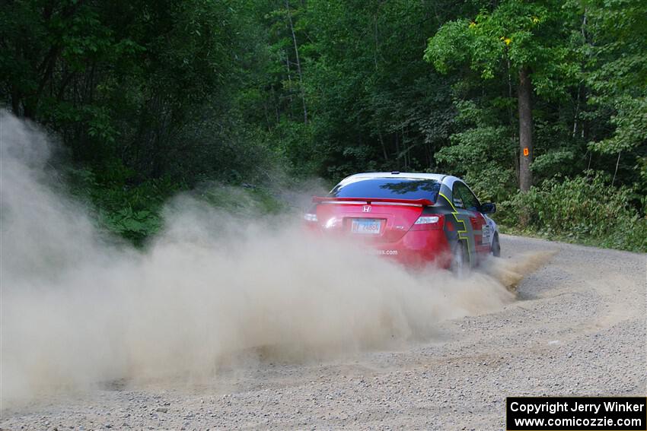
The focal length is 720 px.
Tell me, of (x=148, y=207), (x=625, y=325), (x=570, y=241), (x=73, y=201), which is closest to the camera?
(x=625, y=325)

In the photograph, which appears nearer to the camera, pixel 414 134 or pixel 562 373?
pixel 562 373

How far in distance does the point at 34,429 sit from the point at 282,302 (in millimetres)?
2940

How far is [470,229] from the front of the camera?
10.2m

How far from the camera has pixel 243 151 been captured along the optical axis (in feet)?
78.8

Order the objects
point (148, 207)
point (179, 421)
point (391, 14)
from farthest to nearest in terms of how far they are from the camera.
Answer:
1. point (391, 14)
2. point (148, 207)
3. point (179, 421)

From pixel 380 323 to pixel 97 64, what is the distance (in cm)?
1210

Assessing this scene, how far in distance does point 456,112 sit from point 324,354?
25.3m

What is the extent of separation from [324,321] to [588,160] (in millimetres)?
19330

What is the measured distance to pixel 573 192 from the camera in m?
20.7

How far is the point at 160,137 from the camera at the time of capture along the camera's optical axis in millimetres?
20766

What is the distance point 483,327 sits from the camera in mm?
7703

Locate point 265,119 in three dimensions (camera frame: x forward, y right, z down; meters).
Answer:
(54.47, -4.41, -7.27)

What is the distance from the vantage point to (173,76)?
51.9ft

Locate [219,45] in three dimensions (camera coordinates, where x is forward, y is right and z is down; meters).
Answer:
(15.53, -2.25, -3.69)

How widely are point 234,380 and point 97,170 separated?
11321 mm

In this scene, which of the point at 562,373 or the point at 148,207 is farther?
the point at 148,207

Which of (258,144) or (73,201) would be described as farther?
(258,144)

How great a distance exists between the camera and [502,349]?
6.66 metres

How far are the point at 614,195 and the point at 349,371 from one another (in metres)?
16.9

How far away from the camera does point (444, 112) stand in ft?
102

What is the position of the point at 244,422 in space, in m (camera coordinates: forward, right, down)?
(4.58, -0.50, 1.32)

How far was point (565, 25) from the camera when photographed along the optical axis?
22.3 m
